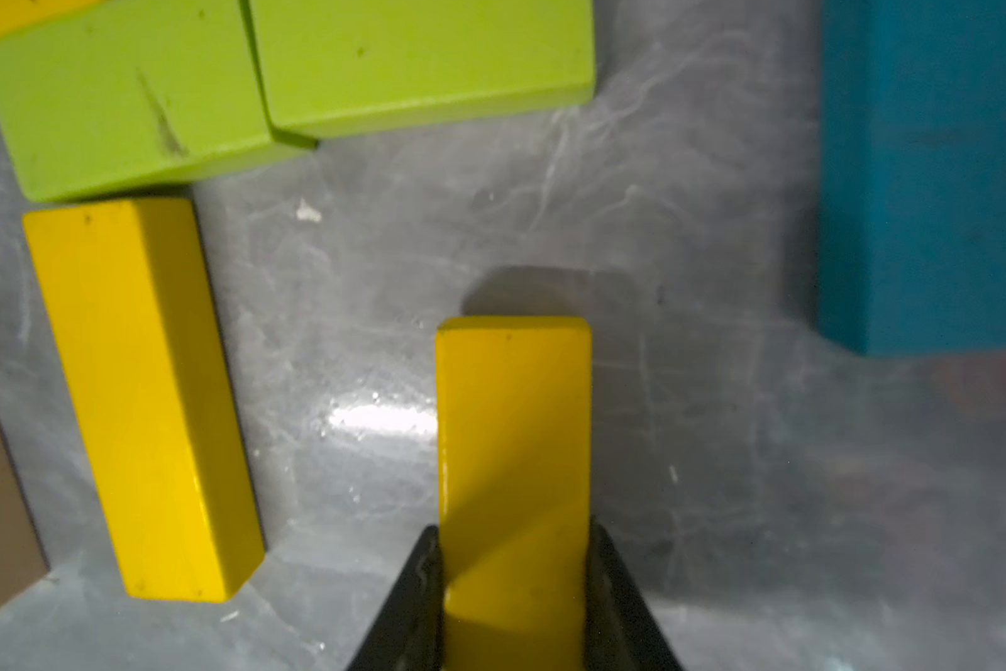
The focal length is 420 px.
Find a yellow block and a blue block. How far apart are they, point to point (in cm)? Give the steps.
Yellow block: pixel (514, 366), depth ≈ 7.7 cm
Blue block: pixel (954, 22), depth ≈ 6.1 cm
Offset across the image ≈ 7.9 cm
Depth offset = 7.7 − 6.1 = 1.6 cm
Straight-line distance = √(offset across the image² + depth offset²) = √(7.9² + 1.6²) = 8.1 cm
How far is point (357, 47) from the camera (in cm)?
7.4
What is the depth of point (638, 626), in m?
0.066
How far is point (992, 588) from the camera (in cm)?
9.0
